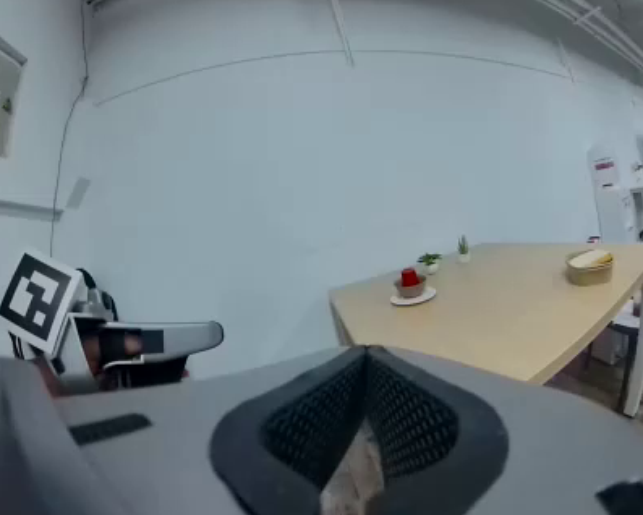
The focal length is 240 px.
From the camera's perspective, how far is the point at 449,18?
1.26m

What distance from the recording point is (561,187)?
142.4 centimetres

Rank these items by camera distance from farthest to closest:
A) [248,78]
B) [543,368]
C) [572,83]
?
[572,83] > [248,78] > [543,368]

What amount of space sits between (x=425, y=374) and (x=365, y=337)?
0.55 meters

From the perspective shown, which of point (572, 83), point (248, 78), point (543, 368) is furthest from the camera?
point (572, 83)

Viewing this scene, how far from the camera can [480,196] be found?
4.437 ft

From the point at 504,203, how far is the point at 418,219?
72.7cm

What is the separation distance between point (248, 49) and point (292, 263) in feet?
4.28

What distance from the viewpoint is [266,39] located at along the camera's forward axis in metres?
1.18

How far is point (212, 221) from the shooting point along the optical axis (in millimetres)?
1224

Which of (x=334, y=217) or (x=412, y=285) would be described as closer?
(x=412, y=285)

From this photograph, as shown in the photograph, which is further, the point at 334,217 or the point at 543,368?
the point at 334,217

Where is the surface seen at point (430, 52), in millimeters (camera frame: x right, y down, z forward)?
(721, -1465, 1268)

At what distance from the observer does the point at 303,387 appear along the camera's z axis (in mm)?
81

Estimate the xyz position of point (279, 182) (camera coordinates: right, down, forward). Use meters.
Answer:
(-0.226, -0.386, 1.242)

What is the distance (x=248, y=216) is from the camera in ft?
4.06

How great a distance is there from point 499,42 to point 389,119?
1570 millimetres

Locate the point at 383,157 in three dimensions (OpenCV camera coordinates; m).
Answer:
(0.340, -0.569, 1.283)

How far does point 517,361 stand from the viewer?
311mm

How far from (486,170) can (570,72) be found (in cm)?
223.1

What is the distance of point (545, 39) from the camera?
1.34 meters

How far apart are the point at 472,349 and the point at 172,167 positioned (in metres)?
1.48

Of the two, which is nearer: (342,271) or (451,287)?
(451,287)
